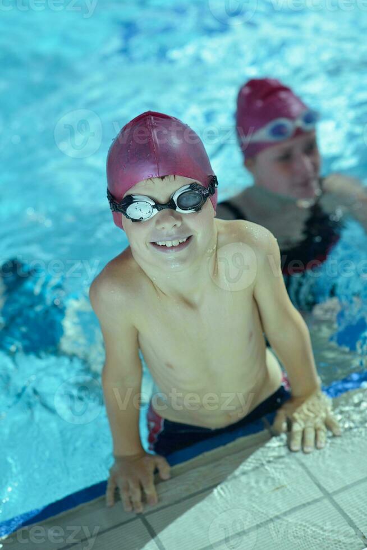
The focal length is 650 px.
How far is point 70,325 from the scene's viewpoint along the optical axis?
179 inches

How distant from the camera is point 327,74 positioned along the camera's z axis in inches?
303

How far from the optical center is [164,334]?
2.78 metres

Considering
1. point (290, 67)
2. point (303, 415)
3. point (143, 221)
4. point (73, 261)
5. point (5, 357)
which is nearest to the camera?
point (143, 221)

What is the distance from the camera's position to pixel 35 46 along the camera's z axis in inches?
353

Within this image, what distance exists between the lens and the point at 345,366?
3709 mm

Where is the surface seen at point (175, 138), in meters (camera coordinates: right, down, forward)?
(-0.03, -0.50, 2.39)

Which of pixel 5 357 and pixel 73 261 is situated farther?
pixel 73 261

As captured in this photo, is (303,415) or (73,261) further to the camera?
(73,261)

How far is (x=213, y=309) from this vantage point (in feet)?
8.96

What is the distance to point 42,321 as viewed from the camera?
179 inches

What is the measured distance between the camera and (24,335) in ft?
14.6

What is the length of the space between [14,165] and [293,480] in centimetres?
500

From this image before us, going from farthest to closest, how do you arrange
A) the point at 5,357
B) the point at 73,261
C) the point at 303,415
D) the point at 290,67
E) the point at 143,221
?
the point at 290,67, the point at 73,261, the point at 5,357, the point at 303,415, the point at 143,221

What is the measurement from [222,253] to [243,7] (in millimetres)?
7990

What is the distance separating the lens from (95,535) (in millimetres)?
2633

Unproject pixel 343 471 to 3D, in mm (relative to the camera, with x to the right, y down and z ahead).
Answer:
(666, 821, 2711)

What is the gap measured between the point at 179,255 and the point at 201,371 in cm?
71

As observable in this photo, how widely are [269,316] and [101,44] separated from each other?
715cm

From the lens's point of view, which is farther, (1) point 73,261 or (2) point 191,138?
(1) point 73,261

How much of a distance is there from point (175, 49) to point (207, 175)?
6598mm

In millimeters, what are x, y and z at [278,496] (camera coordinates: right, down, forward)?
(388, 908, 2664)

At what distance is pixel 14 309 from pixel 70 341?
511 mm
